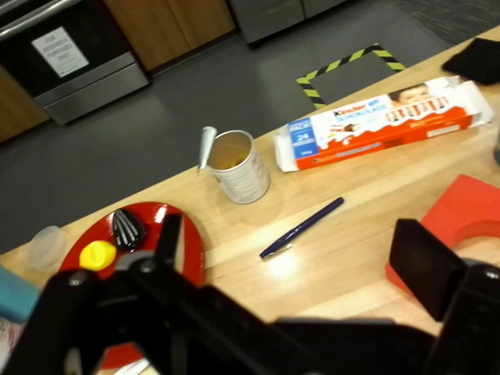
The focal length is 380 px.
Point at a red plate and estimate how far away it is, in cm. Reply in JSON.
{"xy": [195, 245], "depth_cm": 58.5}
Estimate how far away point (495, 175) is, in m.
0.483
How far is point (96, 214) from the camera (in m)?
0.717
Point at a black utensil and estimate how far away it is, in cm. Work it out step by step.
Location: (128, 229)
Endpoints: (112, 232), (144, 227)
Size in pixels = sqrt((144 - 112)^2 + (232 - 227)^2) = 32 px
Real size ≈ 5.5 cm
Depth = focal length * real size / size in pixels = 380 * 5.5 / 32 = 65.3 cm
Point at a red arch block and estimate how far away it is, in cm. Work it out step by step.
Location: (468, 205)
Endpoints: (466, 238), (488, 184)
Size in pixels = sqrt((488 - 466)^2 + (238 - 184)^2) = 58 px
Real size ≈ 6.9 cm
Depth = focal length * real size / size in pixels = 380 * 6.9 / 58 = 45.2 cm
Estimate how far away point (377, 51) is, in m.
2.238
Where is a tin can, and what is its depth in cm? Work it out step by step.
Location: (245, 177)
Endpoints: (230, 200), (238, 130)
Size in pixels = sqrt((238 - 230)^2 + (200 - 130)^2) = 70 px
Real size ≈ 10.9 cm
Depth = focal length * real size / size in pixels = 380 * 10.9 / 70 = 59.2 cm
